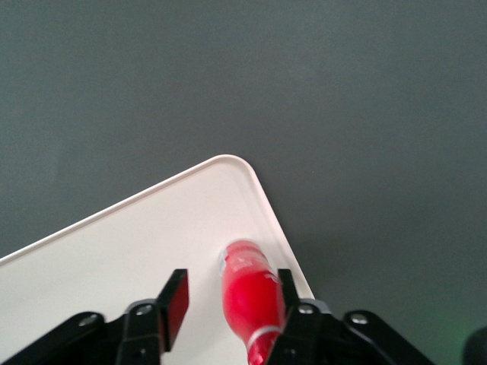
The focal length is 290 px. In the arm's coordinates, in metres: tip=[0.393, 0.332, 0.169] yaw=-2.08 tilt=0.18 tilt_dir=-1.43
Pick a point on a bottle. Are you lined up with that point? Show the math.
Bottle: at (247, 293)
Going straight down, the gripper lands at: (216, 227)
Offset right in the picture ≈ 0.013 m
Offset up in the picture ≈ -0.017 m
Picture right, in the arm's axes = (cos(yaw), sin(yaw)) = (cos(-2.08), sin(-2.08)) = (-0.487, -0.873)
Picture up, in the arm's axes = (-sin(yaw), cos(yaw)) = (0.873, -0.487)
Move = offset right × picture right + offset up × picture up = 0.013 × (-0.487, -0.873) + (-0.017) × (0.873, -0.487) = (-0.021, -0.003) m
Goal = tip + move = (0.393, 0.332) + (-0.021, -0.003) = (0.372, 0.329) m
Distance to move = √((-0.021)² + (-0.003)²) = 0.021 m
Lined up (within 0.02 m)? 0.021 ≥ 0.02, so no
